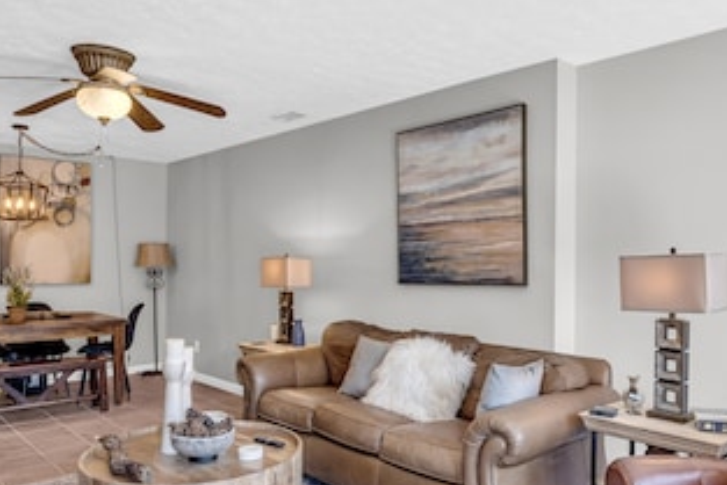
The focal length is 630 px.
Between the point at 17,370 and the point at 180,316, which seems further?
the point at 180,316

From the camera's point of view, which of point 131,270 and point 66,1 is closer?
point 66,1

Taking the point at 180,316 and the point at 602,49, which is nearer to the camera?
the point at 602,49

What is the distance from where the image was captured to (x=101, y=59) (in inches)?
138

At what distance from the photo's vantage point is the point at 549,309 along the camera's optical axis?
356 cm

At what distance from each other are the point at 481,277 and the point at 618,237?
0.87 metres

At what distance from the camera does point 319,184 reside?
529 centimetres

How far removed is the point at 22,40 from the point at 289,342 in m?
2.83

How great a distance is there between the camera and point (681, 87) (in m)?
3.24

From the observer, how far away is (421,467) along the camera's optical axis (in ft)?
9.17

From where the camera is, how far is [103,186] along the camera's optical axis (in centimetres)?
707

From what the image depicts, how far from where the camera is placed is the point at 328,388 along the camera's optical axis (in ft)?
13.4

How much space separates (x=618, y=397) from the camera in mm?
3040

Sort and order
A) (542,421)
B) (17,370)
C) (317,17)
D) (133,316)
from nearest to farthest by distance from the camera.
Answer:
(542,421), (317,17), (17,370), (133,316)

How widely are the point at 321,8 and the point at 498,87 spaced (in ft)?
4.48

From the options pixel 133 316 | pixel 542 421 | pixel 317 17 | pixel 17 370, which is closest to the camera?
pixel 542 421

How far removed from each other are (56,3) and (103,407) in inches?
141

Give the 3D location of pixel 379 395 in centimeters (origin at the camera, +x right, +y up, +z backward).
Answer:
(10, -85, -345)

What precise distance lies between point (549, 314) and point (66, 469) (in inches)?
121

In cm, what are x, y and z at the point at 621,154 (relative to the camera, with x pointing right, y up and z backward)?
(145, 49, -347)

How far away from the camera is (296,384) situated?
4.05 meters

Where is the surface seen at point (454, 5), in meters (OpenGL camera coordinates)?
(0.42, 1.07, -2.92)

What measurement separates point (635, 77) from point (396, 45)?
1.33 meters
